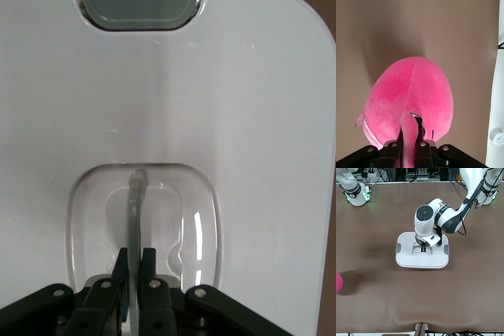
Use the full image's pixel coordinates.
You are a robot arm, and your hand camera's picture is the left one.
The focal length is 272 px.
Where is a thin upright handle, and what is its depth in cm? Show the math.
Position in the image: (135, 203)
Edge pixels: (130, 319), (139, 169)
Apparent size = √((139 − 130)² + (319 − 169)²) = 150 px
True size ≈ 8.2 cm
Distance from the camera = focal length × true size ÷ apparent size = 272 × 8.2 ÷ 150 = 14.9 cm
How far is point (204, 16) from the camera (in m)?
0.159
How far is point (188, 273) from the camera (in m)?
0.177
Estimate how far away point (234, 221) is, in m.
0.174
